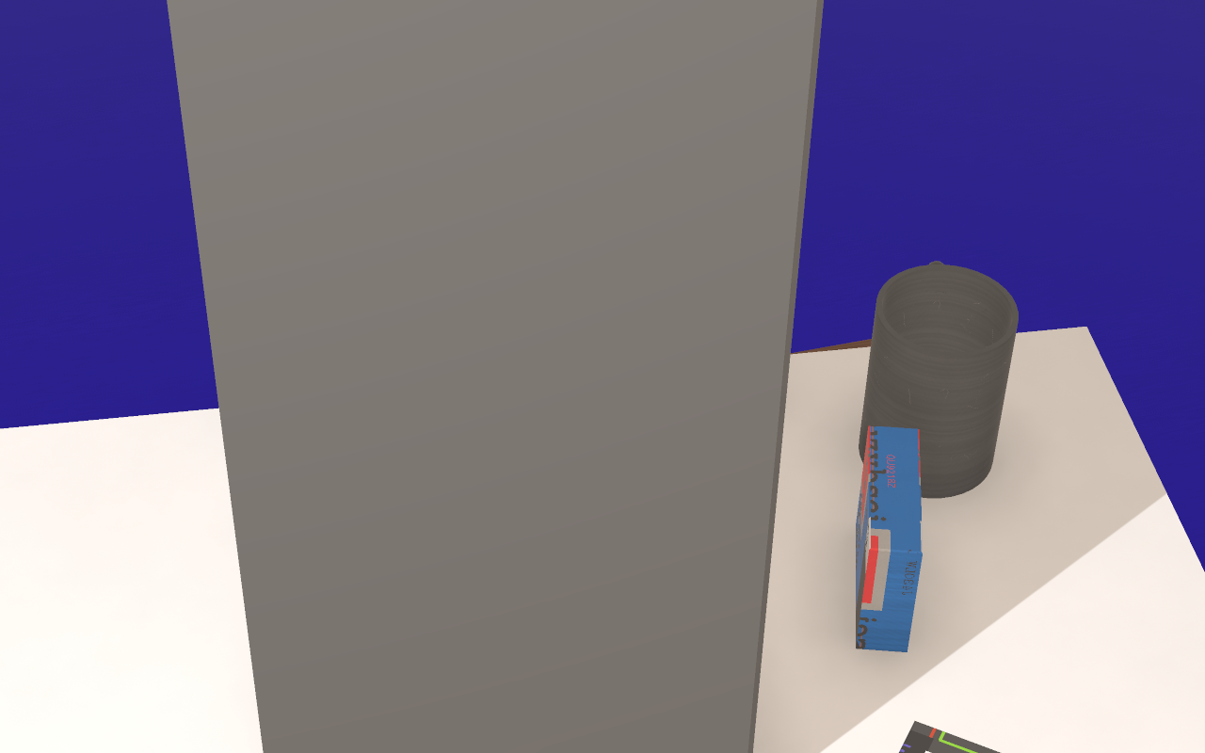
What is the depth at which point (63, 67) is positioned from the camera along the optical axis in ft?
10.069

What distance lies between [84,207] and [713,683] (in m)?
1.974

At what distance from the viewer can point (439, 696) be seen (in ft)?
3.297

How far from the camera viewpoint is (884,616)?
115.0 cm

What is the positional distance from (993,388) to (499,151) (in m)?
0.469

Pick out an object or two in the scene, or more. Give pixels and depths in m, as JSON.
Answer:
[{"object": "box", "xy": [888, 539], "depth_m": 1.124}]

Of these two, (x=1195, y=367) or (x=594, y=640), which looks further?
(x=1195, y=367)

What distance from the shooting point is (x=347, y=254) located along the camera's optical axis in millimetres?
835

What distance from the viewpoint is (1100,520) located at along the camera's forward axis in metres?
1.239

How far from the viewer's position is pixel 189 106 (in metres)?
0.783

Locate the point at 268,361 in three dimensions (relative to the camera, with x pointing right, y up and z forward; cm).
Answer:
(-12.4, 0.5, 86.3)

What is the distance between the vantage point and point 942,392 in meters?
1.199

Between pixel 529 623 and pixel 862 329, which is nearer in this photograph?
pixel 529 623

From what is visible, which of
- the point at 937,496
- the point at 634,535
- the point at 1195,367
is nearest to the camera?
the point at 634,535

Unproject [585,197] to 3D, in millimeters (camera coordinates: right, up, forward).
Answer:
(-6, 64, 835)

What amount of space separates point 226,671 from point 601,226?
1.348ft

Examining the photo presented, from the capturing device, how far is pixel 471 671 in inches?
39.25

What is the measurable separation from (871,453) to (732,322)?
0.302 m
